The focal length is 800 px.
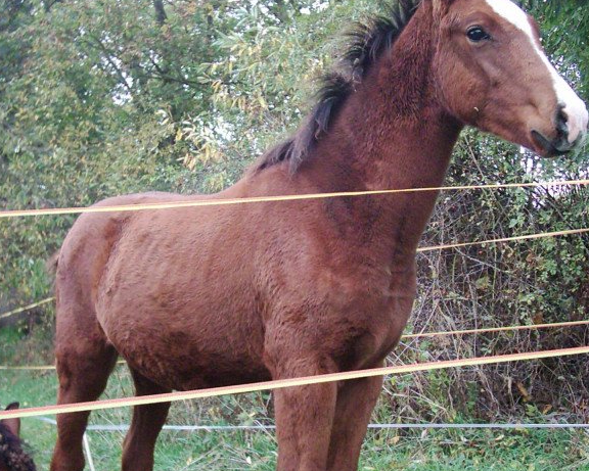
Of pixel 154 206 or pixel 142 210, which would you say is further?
pixel 142 210

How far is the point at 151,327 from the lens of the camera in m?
3.96

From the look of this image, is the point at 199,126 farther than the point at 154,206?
Yes

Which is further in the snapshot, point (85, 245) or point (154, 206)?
point (85, 245)

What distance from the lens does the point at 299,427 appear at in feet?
10.6

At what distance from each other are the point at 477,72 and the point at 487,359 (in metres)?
1.23

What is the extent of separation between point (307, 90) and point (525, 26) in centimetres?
132

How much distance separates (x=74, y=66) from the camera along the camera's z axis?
39.6 feet

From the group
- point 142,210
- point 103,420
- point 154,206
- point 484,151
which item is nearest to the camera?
point 154,206

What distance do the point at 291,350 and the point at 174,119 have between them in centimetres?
945

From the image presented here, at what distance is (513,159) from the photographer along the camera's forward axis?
6.38m

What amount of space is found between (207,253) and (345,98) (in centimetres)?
97

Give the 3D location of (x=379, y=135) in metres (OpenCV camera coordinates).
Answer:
(0.37, -0.43, 3.46)

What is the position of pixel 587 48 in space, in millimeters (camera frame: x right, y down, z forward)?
(1936, -1236, 5293)

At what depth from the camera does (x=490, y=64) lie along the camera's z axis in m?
3.15

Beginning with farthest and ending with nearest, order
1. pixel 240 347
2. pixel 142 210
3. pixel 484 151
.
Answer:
pixel 484 151 → pixel 142 210 → pixel 240 347

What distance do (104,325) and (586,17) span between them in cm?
349

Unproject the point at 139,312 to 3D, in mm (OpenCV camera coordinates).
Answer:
(-781, 387, 4045)

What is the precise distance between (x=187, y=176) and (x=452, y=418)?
3.46 meters

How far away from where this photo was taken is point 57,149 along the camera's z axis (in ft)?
36.7

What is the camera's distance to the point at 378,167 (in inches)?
136

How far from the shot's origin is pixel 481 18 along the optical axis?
3.17 meters

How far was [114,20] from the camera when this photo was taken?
12772mm
